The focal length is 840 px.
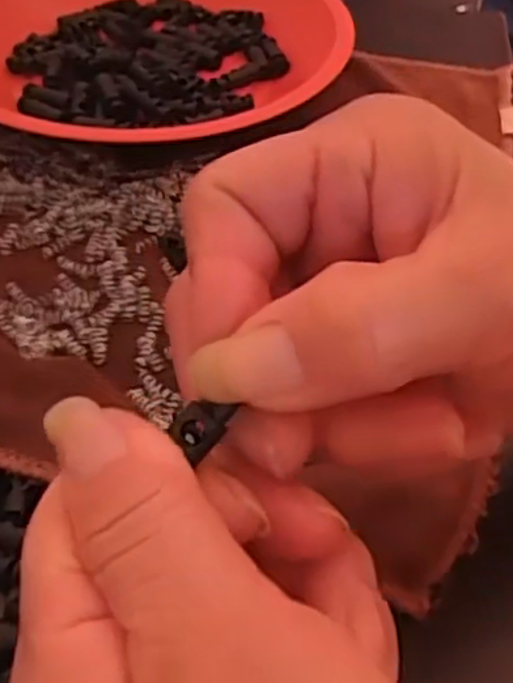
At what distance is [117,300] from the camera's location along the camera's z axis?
0.984ft

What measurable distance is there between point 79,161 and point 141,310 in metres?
0.092

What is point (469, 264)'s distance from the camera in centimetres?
15.6

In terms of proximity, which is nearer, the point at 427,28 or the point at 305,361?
the point at 305,361

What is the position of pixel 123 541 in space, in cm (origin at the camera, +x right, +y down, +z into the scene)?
(-2.2, 3.3, 14.4)

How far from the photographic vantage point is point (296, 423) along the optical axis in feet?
0.537

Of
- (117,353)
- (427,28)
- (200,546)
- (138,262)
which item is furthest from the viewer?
(427,28)

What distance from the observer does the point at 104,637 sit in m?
0.143

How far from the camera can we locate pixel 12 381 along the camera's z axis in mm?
268

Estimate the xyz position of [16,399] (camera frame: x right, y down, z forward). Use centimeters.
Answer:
(-7.4, 1.8, 26.3)

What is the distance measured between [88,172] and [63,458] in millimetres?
208

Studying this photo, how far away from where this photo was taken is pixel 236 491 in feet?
0.537

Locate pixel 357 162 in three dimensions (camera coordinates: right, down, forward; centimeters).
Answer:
(2.1, -3.6, 16.8)

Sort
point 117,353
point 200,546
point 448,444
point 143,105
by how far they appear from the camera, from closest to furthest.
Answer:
point 200,546 → point 448,444 → point 117,353 → point 143,105

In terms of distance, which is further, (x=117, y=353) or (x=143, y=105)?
(x=143, y=105)

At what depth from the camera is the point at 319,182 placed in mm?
171

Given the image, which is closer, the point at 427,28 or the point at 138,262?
the point at 138,262

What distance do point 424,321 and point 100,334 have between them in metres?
0.161

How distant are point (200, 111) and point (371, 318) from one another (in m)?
0.240

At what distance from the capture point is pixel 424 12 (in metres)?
0.867

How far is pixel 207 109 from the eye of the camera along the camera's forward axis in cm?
36.8

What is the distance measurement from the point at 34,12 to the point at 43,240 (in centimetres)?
17.8

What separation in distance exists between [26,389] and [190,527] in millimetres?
135
